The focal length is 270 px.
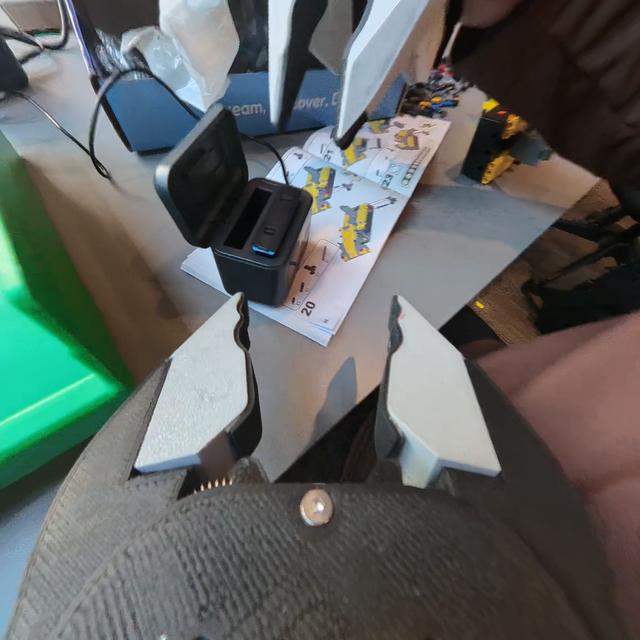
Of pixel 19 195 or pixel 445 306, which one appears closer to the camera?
pixel 19 195

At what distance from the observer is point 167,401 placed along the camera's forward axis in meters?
0.07

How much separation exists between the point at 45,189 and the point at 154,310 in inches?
6.22

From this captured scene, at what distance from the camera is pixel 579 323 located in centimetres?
93.4

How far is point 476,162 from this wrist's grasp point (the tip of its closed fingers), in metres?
0.28

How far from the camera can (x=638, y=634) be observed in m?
0.08

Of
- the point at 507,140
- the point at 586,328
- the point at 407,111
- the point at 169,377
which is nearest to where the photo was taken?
the point at 169,377

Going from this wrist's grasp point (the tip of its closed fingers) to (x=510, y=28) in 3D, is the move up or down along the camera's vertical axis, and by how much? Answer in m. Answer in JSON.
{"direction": "up", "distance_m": 0.177}

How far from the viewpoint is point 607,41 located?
0.17 metres

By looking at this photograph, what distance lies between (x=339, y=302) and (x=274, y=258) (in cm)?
6.9

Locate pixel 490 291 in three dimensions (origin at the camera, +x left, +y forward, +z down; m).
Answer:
(-0.727, 1.143, -0.120)

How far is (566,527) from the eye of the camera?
0.166 ft

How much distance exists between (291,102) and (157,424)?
0.14m

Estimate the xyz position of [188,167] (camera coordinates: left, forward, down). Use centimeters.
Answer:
(6.6, 13.3, -7.6)

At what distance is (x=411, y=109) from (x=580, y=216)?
5.664 ft

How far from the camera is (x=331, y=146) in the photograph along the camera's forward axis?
0.29 meters

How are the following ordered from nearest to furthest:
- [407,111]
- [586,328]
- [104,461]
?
[104,461] → [586,328] → [407,111]

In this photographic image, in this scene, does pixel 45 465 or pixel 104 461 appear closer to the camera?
pixel 104 461

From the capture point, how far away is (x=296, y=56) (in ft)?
0.37

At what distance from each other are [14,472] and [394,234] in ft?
0.93

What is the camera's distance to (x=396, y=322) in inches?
4.29

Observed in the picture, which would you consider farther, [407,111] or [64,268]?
[407,111]

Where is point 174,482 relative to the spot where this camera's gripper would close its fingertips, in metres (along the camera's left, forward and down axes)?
(0.031, -0.095, 0.049)

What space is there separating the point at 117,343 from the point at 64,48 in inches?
16.74

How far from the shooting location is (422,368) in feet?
0.28

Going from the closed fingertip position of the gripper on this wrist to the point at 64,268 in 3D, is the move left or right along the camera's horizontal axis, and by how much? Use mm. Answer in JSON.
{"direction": "left", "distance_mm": 149}

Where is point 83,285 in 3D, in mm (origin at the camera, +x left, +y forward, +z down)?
(164, 186, -24)
